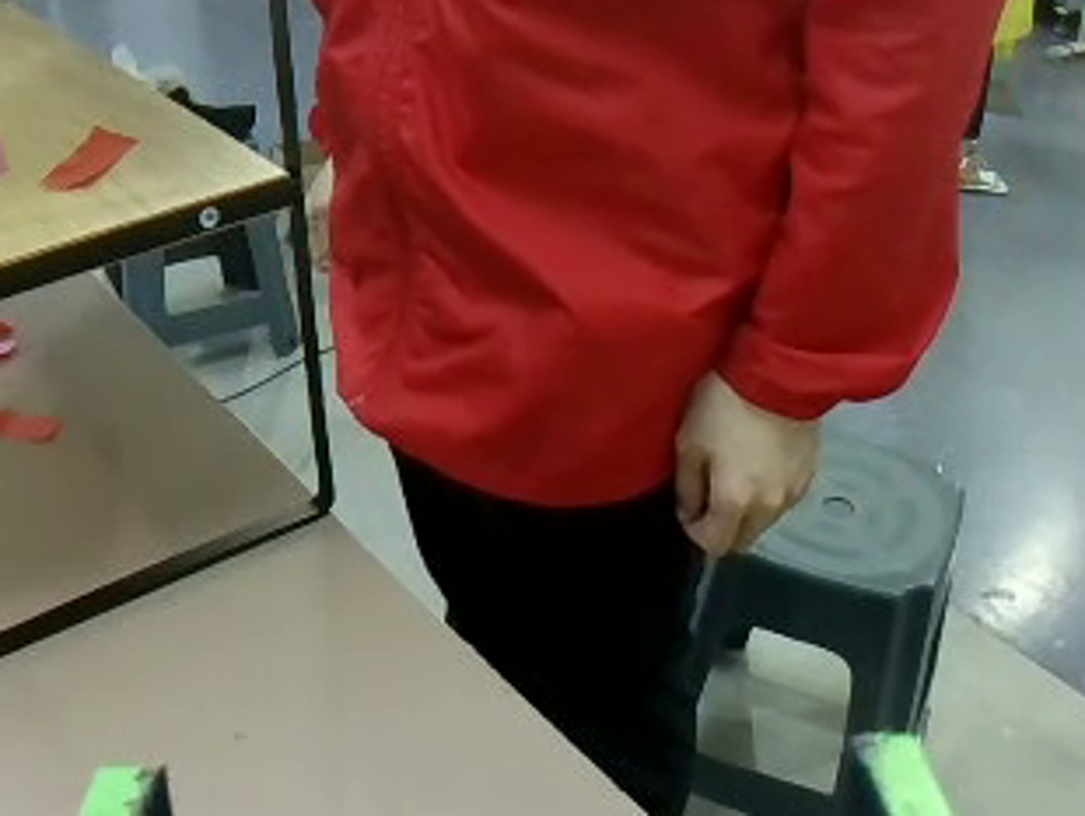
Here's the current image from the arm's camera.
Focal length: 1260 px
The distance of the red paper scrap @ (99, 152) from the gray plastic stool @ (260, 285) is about 1.936 meters.
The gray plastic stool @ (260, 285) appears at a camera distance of 2.411 meters.
